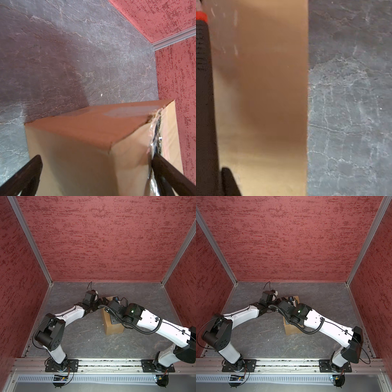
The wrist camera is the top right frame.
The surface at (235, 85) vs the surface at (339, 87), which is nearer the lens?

the surface at (235, 85)

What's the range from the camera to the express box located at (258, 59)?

149 mm

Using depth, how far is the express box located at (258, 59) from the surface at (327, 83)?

211 mm

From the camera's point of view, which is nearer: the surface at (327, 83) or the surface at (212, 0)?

the surface at (212, 0)

